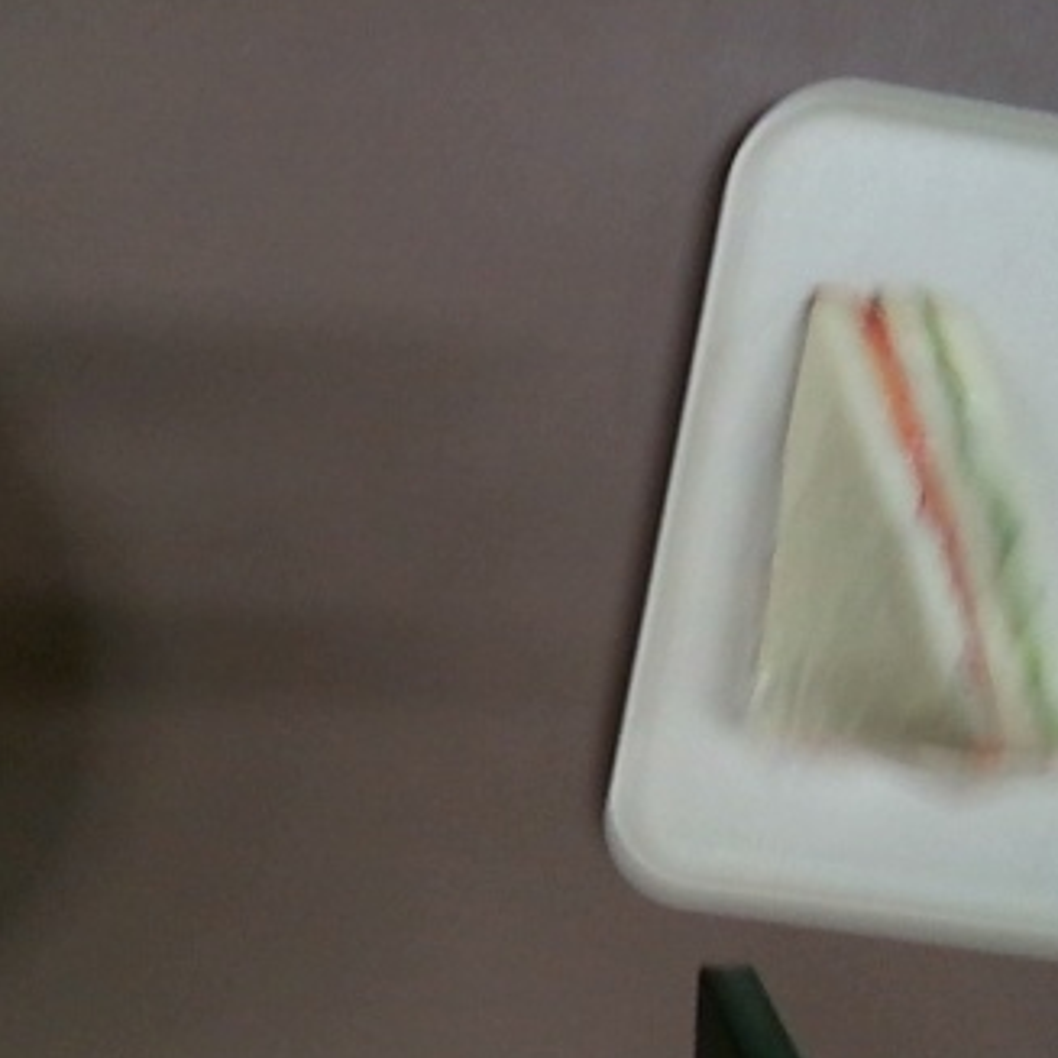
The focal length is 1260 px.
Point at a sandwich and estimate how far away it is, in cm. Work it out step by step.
Pixel: (910, 538)
Edge pixels: (910, 760), (965, 317)
Apparent span = sqrt((965 - 910)^2 + (760 - 317)^2) = 446 px
Physical span: about 14.6 cm
Distance from the camera = focal length * physical span / apparent span = 1260 * 14.6 / 446 = 41.2 cm
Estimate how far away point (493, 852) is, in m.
0.43
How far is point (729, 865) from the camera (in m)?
0.43
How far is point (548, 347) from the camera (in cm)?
39.8
